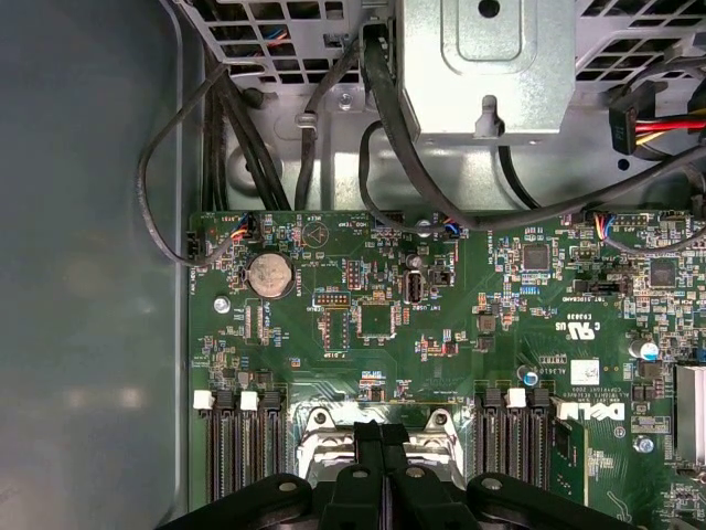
Operator: From the camera, how far is the coin battery at (x=267, y=275)?
Robot: 7.8 inches.
Operator: The spot at pixel (x=134, y=459) or the green motherboard at (x=364, y=332): which one is farther away from the camera?
Robot: The green motherboard at (x=364, y=332).
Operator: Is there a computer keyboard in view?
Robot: No, there isn't one.
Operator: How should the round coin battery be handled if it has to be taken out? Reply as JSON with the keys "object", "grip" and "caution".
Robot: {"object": "coin battery", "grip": "hold it lightly by its edges", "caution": "release it from its holder gently and do not pry against nearby parts"}
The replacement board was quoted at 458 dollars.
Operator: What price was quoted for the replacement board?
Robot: The quoted price was 458 dollars.
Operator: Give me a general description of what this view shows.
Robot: The view looks down into an open computer, with a circuit board full of small components and slots. Dark cables run across the metal case at the top, and a plain grey surface fills the left side. A black gripper reaches in from the bottom edge.
Operator: Give me the depth of the spot at pixel (x=415, y=72).
Robot: 4.8 inches.
